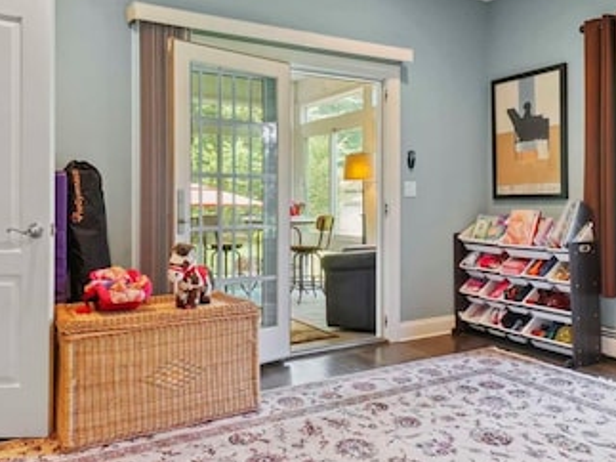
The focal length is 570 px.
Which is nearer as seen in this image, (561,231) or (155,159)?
(155,159)

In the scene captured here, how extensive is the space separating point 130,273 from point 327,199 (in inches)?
219

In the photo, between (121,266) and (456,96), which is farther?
(456,96)

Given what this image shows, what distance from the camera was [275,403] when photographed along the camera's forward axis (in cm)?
308

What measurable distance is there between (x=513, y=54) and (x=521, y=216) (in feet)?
4.53

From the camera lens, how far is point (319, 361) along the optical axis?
391 cm

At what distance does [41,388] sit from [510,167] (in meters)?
3.71

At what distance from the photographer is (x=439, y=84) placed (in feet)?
15.2

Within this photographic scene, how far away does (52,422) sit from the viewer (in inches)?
108

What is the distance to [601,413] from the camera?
114 inches

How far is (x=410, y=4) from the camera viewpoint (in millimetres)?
4448

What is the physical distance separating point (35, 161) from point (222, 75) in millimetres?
1385

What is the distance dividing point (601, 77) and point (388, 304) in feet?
7.32

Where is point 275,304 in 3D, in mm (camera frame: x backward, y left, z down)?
(-3909, 214, 488)

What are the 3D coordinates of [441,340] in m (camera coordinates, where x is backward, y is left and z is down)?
(-4.45, -1.04, 0.84)

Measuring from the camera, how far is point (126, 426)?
105 inches

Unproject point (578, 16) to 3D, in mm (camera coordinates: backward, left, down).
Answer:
(-4061, -2000, -1585)

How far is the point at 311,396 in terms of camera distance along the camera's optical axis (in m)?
3.19

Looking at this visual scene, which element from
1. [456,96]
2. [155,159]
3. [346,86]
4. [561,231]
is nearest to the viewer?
[155,159]

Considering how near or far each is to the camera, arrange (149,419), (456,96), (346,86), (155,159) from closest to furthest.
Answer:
(149,419) < (155,159) < (456,96) < (346,86)

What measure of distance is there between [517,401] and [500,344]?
4.30 feet

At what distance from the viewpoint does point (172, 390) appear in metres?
2.78

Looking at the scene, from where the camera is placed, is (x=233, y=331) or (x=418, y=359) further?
(x=418, y=359)
